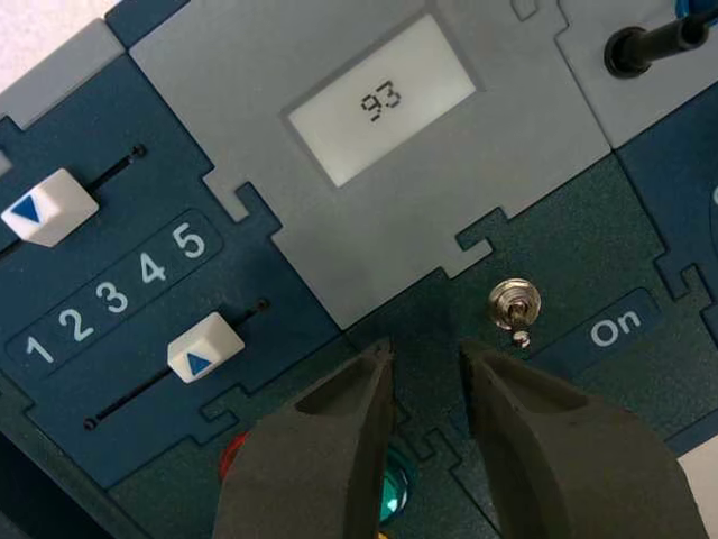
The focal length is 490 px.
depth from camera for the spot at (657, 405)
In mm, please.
156 millimeters.
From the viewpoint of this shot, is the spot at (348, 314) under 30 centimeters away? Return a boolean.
True
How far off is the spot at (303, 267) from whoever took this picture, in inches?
5.8 inches.
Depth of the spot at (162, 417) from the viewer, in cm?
15.9 centimeters.
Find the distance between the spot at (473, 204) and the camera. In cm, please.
14.1 centimeters.
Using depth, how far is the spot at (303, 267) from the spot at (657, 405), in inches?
5.0 inches.
